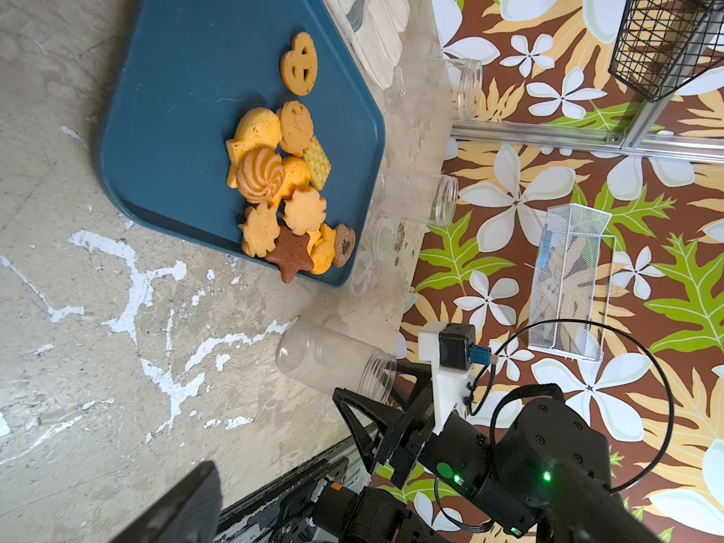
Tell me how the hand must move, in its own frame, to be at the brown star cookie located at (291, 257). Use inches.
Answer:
Using the gripper's own axes, the move from the fingertips to the brown star cookie located at (291, 257) is 3.5 in to the left, 1.0 in down and 9.2 in forward.
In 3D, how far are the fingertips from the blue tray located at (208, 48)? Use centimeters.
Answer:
The blue tray located at (208, 48) is 26.5 cm away.
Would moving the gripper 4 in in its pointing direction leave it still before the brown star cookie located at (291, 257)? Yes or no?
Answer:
Yes.
